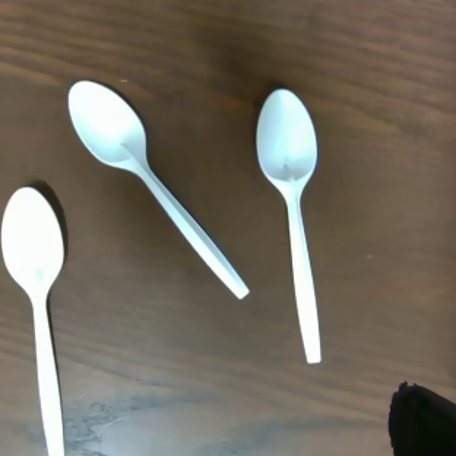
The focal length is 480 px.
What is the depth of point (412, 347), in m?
0.29
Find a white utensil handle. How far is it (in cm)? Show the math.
Position in the image: (307, 307)
Edges: (294, 198), (313, 362)
Size in the image = sqrt((313 - 294)**2 + (362 - 198)**2) = 165 px
Real size ~ 10.2 cm
Distance from the camera = focal length * real size / size in the image = 480 * 10.2 / 165 = 29.7 cm
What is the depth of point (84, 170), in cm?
30.9
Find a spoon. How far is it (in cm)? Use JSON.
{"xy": [105, 120], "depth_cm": 30.0}
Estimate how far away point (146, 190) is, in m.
0.31
